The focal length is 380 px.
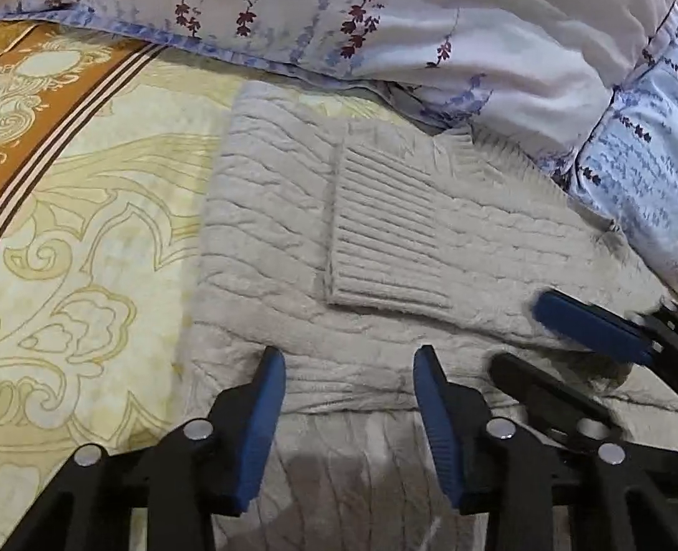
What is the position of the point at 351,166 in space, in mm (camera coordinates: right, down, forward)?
(6, -54, 184)

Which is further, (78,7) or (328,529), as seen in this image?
(78,7)

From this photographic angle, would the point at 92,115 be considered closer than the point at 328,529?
No

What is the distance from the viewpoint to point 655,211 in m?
0.271

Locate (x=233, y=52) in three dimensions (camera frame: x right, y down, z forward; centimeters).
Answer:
(-6.7, -13.9, 20.5)

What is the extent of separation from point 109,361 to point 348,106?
0.638 ft

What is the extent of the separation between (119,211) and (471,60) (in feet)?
0.705

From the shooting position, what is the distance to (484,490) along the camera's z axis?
0.063 metres

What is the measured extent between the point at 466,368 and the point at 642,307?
261 millimetres

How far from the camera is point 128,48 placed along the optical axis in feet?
0.610

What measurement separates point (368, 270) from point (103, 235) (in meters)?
0.109

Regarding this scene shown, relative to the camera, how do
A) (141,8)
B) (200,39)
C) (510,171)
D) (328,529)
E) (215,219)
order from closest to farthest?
(328,529)
(215,219)
(141,8)
(200,39)
(510,171)

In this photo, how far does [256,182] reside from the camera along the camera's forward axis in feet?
0.497

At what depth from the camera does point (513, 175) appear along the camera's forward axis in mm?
262

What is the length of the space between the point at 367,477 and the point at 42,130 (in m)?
0.212

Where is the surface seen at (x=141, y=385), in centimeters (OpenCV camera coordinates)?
(-6.5, 3.6, 11.0)

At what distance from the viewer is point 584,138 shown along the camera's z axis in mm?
265

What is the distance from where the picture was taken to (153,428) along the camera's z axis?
0.345 feet

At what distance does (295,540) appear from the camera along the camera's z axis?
10.0 centimetres

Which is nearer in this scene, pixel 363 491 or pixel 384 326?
pixel 363 491

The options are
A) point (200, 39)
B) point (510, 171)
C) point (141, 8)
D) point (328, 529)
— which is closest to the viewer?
point (328, 529)

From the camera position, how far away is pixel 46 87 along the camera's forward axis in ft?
0.483

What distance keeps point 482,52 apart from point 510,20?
3.3 cm
